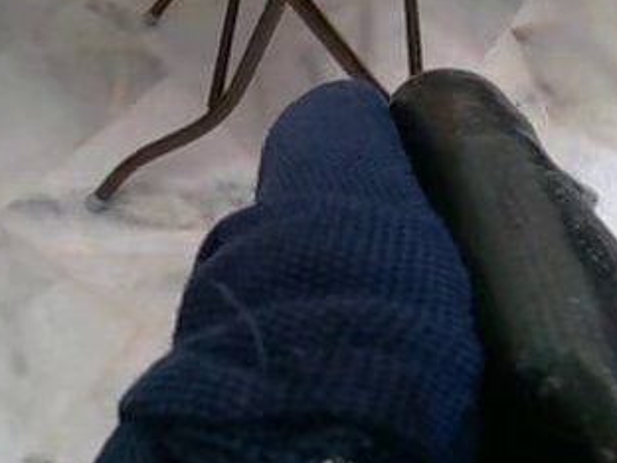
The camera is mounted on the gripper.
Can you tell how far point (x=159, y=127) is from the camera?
114.5 cm

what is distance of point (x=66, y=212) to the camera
106.2 cm

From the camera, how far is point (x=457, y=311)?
6.5 cm

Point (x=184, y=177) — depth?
107.7 cm

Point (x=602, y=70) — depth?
110.8 cm

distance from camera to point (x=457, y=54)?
116.8 cm

